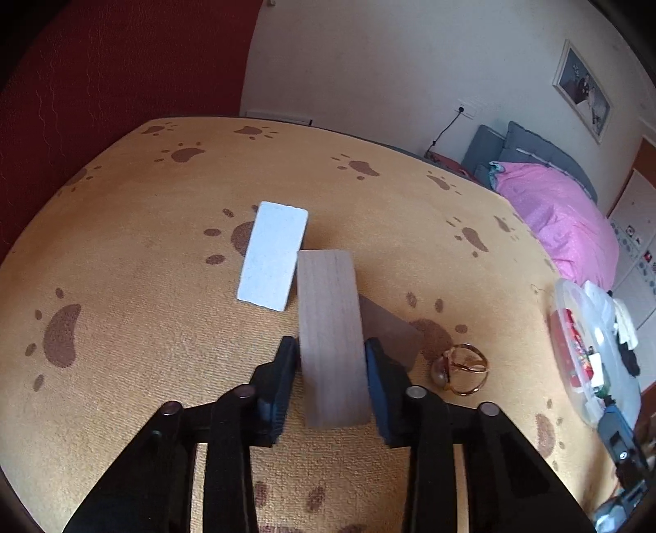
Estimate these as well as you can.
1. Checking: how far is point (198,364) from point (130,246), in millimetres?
Approx. 105 mm.
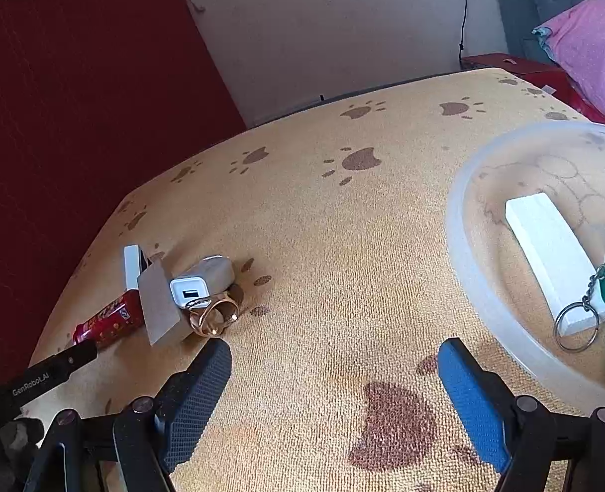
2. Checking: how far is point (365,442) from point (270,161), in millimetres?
Approx. 318 mm.
